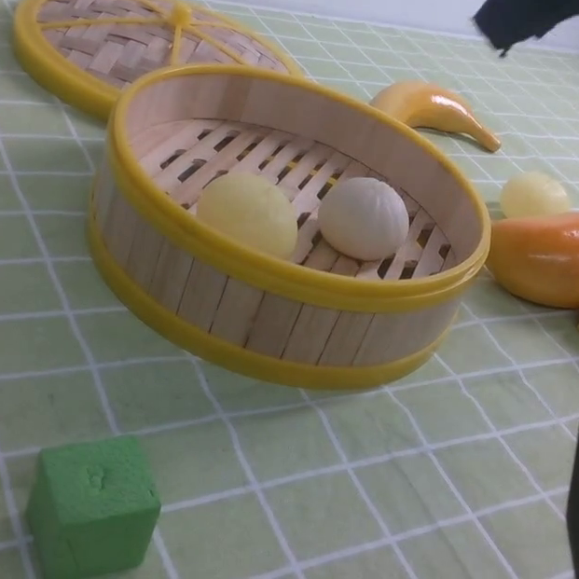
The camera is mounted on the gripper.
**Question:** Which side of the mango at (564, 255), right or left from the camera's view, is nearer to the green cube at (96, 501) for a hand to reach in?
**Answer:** left

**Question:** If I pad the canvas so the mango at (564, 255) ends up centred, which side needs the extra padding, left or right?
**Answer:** right

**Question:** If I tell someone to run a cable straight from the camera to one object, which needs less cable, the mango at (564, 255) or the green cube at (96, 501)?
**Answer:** the green cube

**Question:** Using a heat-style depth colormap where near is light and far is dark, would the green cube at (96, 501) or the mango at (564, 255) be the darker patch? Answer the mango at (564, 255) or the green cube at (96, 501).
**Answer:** the mango

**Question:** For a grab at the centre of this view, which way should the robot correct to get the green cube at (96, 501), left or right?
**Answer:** left

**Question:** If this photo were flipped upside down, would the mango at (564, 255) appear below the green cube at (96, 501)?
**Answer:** yes

